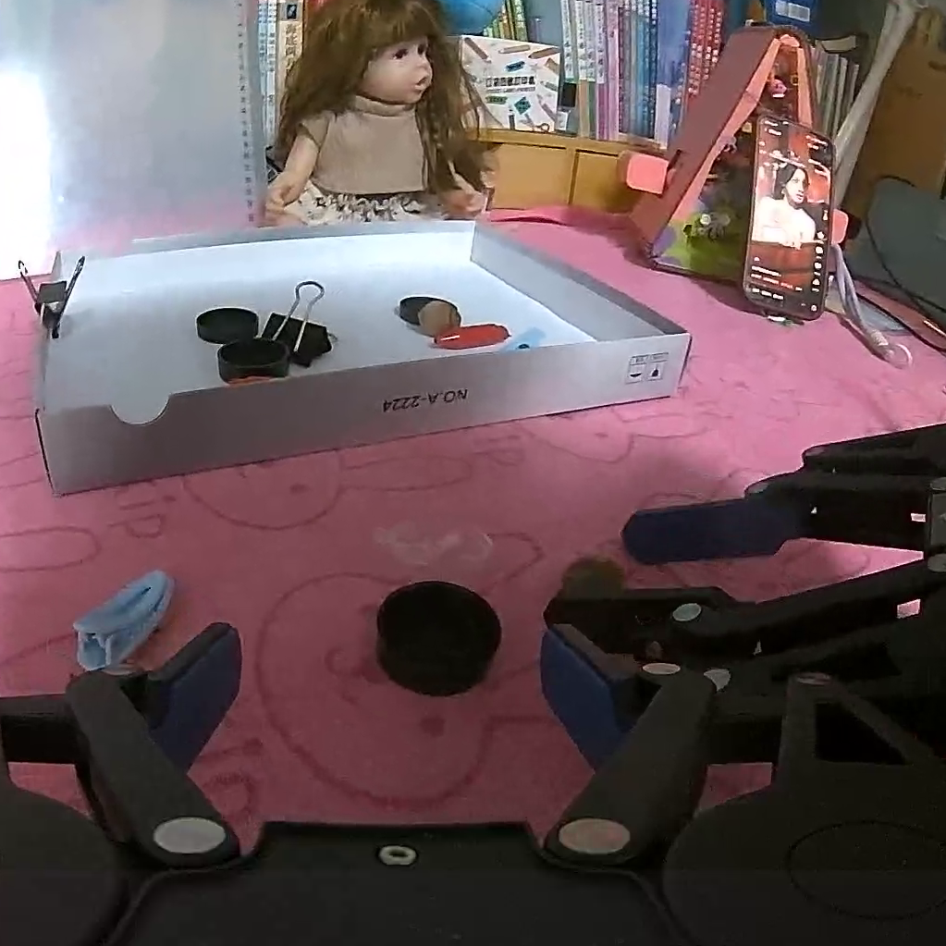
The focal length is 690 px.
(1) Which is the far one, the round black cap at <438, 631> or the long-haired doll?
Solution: the long-haired doll
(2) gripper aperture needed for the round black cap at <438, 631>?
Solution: about 3.3 cm
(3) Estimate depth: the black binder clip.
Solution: about 30.5 cm
